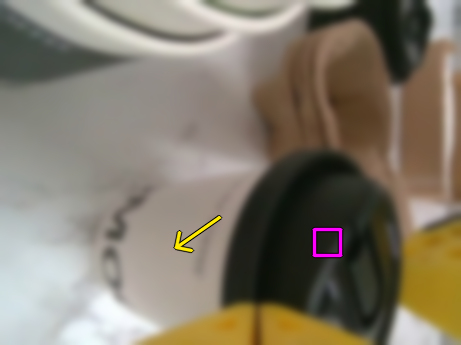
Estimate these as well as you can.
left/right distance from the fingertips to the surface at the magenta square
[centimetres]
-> Right: 1.7 cm.
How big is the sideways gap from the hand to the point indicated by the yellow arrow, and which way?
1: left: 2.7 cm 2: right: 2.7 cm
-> 1
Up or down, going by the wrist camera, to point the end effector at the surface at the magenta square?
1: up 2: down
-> 1
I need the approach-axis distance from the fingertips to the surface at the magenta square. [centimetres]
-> 1.0 cm.
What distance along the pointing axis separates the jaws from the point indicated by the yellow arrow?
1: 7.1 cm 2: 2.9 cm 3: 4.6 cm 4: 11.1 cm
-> 2
